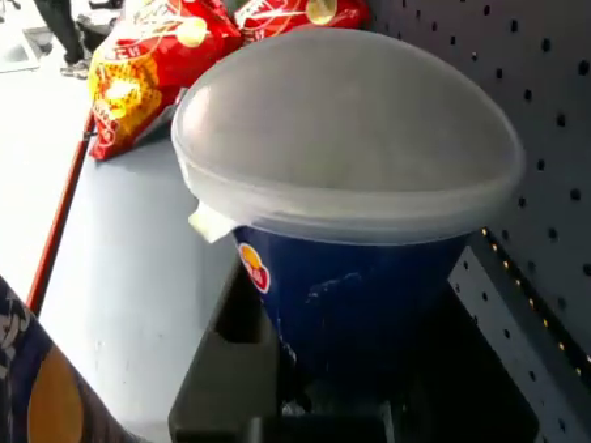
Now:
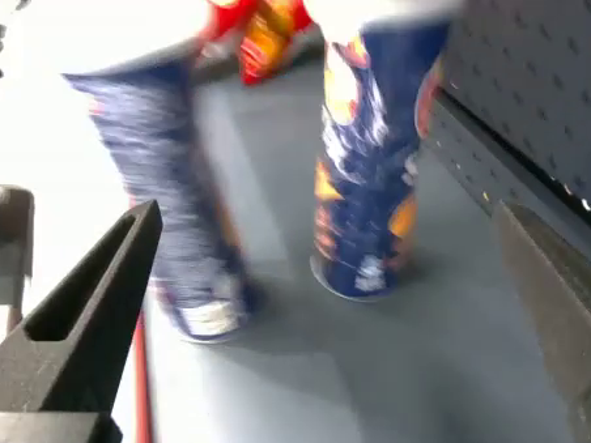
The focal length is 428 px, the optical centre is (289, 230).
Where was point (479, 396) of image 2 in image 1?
out of view
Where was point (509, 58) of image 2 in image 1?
[545, 173]
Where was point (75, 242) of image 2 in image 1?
hidden
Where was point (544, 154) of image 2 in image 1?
[587, 329]
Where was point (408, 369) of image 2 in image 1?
out of view
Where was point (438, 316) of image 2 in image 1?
out of view
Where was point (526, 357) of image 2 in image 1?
out of view
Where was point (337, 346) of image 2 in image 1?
out of view
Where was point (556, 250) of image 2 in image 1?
on the gripper
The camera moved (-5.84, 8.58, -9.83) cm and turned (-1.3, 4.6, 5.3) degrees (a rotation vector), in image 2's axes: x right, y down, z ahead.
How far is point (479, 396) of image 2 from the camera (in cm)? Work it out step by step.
Same point in image 1: out of view, so can't triangulate
Depth ~ 27.5 cm
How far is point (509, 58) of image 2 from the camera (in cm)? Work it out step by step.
Same point in image 1: (545, 173)
Lens distortion: small
With the camera's turn undone = (545, 173) rotated by (1.3, -4.6, -5.3) degrees = (495, 145)
Parallax in y = 145 - 58 = 87 px
Pixels from centre = 145 - 230 = -85 px
Depth = (focal length * move down - pixels from centre * move ahead) / parallax = (428 * 8.58 - (-85) * (-9.83)) / 87 = (3672.24 - 835.55) / 87 = 2836.69 / 87 = 32.6 cm
